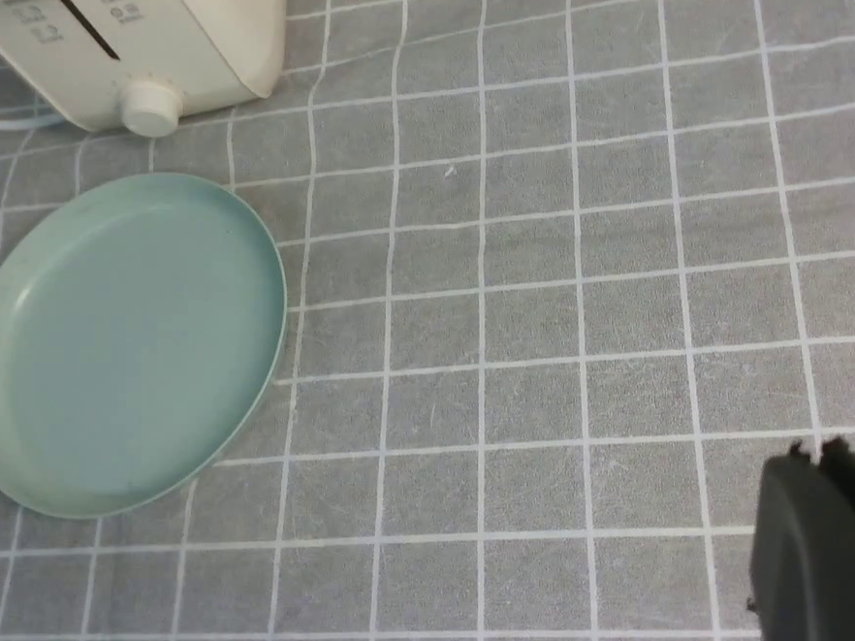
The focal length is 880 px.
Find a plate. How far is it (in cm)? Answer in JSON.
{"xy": [122, 341], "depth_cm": 48.0}
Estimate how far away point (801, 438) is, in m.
0.37
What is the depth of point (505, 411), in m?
0.41
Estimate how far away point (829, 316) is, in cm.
39.1
